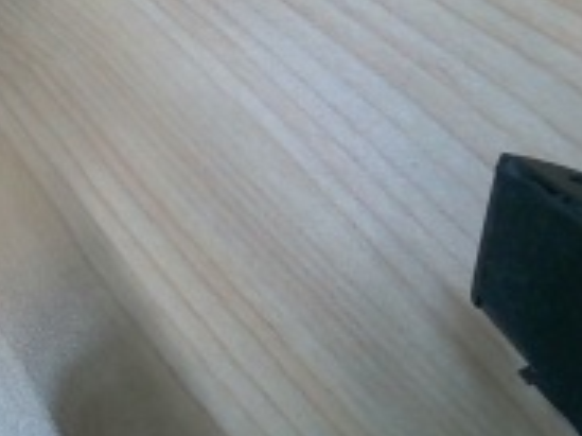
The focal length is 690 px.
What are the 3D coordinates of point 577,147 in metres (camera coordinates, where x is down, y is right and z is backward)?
(-0.012, 0.048, -0.130)

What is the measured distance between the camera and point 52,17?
151mm

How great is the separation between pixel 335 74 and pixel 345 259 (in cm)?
3.9

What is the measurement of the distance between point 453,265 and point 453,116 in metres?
0.03

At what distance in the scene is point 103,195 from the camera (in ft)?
0.42

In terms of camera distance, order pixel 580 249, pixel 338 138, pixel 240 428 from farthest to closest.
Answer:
pixel 338 138, pixel 240 428, pixel 580 249

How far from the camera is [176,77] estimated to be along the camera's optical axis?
0.14m

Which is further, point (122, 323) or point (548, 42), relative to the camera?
point (548, 42)

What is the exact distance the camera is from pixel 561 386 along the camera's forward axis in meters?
0.09

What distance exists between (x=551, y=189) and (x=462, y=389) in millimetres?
38

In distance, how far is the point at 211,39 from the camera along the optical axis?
14.5cm

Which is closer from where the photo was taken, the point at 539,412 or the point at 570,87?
the point at 539,412

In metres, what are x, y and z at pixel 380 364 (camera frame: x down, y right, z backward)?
(0.022, 0.013, -0.114)

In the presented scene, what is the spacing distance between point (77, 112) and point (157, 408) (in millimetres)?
63

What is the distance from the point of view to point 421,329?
0.12 meters

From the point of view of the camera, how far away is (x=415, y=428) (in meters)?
0.11

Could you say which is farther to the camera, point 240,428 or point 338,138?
point 338,138

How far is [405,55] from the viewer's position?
0.462 ft

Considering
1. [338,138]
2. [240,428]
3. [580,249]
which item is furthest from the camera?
[338,138]

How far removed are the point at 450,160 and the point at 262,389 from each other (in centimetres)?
5.2

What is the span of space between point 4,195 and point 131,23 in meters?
0.05

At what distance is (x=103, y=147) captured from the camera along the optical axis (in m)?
0.13

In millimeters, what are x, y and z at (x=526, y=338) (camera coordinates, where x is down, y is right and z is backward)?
(15, 28, -96)
